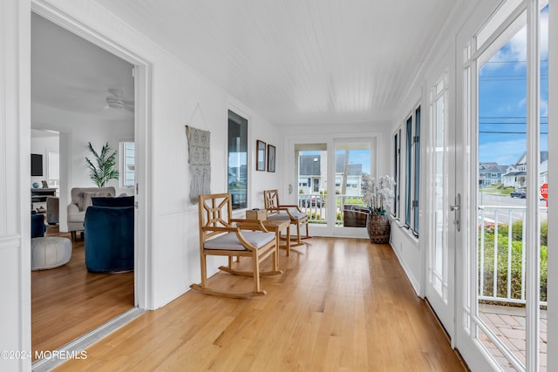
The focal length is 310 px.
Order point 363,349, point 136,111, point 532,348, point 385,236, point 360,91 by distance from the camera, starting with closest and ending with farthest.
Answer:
point 532,348 < point 363,349 < point 136,111 < point 360,91 < point 385,236

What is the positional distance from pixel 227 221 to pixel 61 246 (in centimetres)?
207

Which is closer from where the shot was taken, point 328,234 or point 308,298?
point 308,298

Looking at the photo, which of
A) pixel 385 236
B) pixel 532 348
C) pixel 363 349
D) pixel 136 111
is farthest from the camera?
pixel 385 236

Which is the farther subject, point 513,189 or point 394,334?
point 394,334

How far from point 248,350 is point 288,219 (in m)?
2.77

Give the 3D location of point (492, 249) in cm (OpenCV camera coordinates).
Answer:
(111, 33, 158)

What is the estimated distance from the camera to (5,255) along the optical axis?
148 cm

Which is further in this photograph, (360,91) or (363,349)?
(360,91)

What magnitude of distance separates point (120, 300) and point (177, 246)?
659 mm

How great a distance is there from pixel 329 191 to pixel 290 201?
0.82 metres

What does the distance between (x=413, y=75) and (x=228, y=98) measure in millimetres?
2190

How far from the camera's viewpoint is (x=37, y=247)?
141 inches

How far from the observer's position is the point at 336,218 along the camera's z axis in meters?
6.08

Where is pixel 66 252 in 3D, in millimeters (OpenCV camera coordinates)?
(-2654, 828, 3814)

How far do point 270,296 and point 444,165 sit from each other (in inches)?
73.8

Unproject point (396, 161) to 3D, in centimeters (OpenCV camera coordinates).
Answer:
(197, -41, 513)

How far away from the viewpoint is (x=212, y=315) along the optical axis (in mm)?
2457

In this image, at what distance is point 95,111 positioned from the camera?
6.00 m

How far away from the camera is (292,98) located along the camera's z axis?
4.11 meters

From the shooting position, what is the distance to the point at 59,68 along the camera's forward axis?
345 centimetres

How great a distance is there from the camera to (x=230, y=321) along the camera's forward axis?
2344mm

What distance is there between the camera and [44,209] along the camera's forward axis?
759 centimetres
